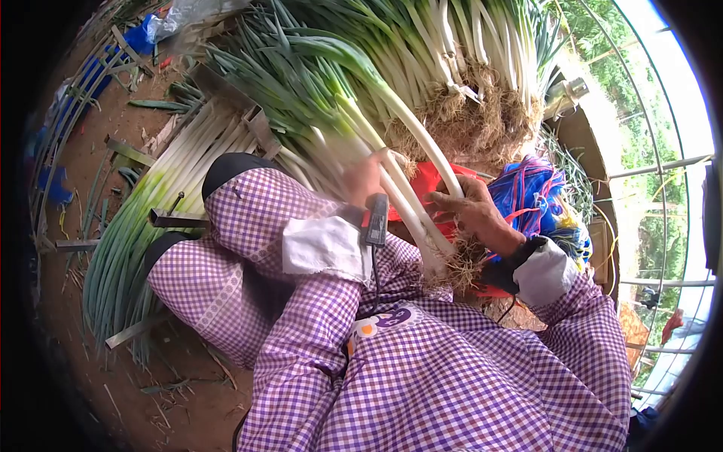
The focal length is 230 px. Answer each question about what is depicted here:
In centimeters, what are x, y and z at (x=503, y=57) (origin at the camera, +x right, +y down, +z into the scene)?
(41.5, -49.3, 49.4)

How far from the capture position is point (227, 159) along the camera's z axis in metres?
0.284

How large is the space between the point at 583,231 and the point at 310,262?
113.0 centimetres

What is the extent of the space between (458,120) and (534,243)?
450 mm

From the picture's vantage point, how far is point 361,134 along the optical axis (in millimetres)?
447

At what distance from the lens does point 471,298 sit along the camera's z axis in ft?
3.114

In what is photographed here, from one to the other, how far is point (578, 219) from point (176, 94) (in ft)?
6.400

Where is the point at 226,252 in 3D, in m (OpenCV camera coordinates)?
(-0.219, 0.053, 0.306)

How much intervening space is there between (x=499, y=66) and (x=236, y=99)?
79.4 cm

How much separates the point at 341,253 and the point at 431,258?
149mm

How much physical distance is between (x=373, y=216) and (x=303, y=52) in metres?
0.488

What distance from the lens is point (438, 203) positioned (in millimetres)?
348

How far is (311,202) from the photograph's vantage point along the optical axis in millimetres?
324

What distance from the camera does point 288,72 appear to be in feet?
1.755

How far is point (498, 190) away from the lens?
2.158 ft

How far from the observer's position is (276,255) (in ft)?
0.980

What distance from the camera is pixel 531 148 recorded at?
93.1cm

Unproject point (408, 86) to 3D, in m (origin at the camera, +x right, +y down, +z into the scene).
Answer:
(0.118, -0.394, 0.608)
